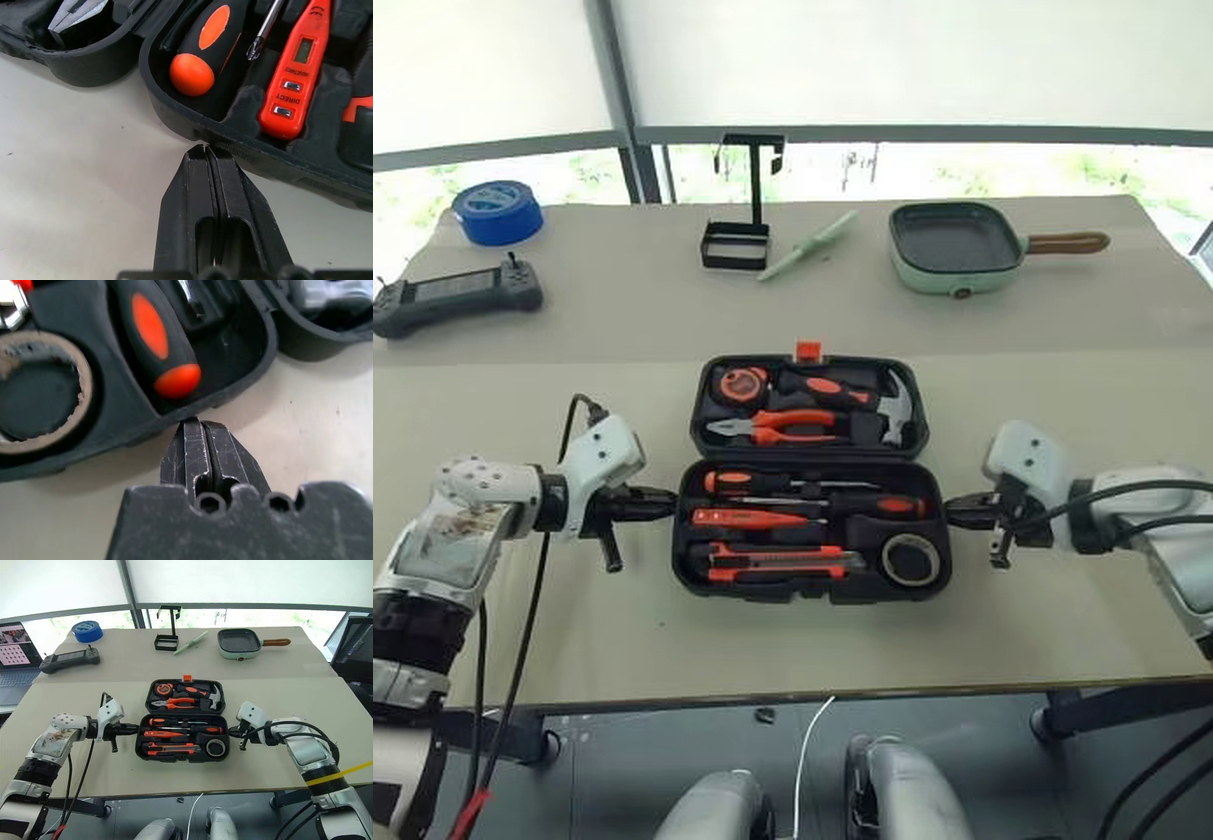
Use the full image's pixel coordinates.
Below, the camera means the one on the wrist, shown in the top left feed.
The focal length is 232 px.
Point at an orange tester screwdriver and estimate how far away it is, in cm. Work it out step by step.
Position in the image: (294, 70)
Opposite edges: (279, 61), (317, 73)
Size in pixels = sqrt((317 - 279)**2 + (73 - 61)**2) = 40 px
True size ~ 1.8 cm
Depth = focal length * true size / size in pixels = 232 * 1.8 / 40 = 10.4 cm
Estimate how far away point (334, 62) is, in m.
0.112
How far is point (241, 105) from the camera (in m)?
0.096
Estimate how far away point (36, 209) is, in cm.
9.7
